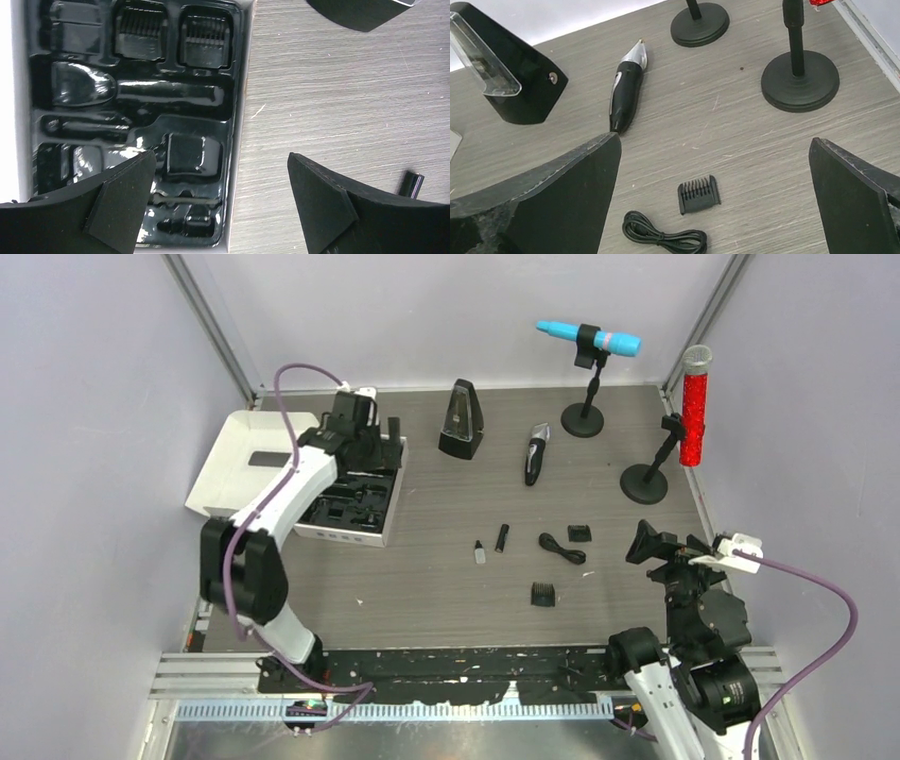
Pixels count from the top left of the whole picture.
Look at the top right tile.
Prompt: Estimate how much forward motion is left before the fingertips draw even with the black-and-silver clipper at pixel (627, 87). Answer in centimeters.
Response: 28.5 centimetres.

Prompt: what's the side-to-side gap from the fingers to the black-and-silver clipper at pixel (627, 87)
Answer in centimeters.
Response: 13.4 centimetres to the left.

